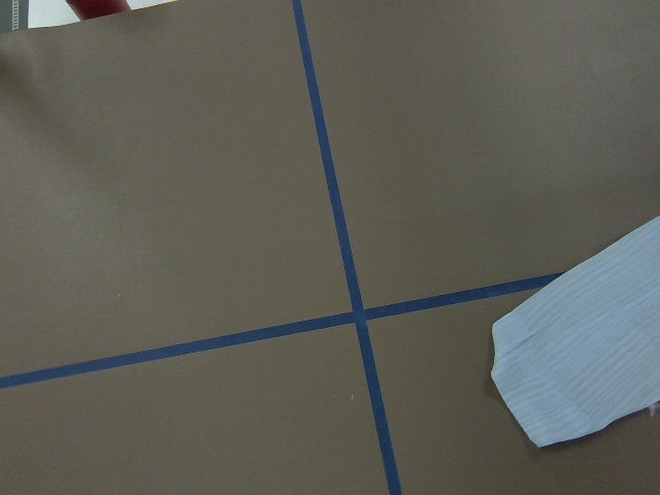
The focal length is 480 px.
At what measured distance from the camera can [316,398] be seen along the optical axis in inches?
16.32

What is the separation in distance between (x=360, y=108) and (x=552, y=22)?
0.22 metres

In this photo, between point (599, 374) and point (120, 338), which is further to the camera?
point (120, 338)

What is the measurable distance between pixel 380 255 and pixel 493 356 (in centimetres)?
13.2

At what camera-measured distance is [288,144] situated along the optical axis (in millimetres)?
486

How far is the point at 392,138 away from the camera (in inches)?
18.77

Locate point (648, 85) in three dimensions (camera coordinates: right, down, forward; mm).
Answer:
(310, -161, 465)

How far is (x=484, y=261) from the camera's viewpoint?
434 millimetres

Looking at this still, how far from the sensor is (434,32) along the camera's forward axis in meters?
0.51

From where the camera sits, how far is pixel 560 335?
40.6 centimetres

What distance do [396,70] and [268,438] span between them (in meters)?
0.38

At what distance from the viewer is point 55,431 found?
42.9 cm

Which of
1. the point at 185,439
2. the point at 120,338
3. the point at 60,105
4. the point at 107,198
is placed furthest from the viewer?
the point at 60,105

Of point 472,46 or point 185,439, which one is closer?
point 185,439

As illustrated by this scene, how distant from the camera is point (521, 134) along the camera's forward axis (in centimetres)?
46.4

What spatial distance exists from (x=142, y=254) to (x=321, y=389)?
0.711 feet

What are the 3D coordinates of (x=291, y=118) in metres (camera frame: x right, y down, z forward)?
(-0.040, -0.136, 0.494)

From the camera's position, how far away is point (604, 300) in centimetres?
41.1

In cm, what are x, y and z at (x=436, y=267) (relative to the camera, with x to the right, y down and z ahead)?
(9.7, 1.6, 43.6)

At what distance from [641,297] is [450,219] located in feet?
0.57

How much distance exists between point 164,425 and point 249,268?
15.6 cm

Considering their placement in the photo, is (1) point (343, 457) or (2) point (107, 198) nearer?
(1) point (343, 457)

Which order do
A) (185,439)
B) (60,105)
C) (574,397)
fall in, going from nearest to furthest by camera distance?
(574,397) < (185,439) < (60,105)
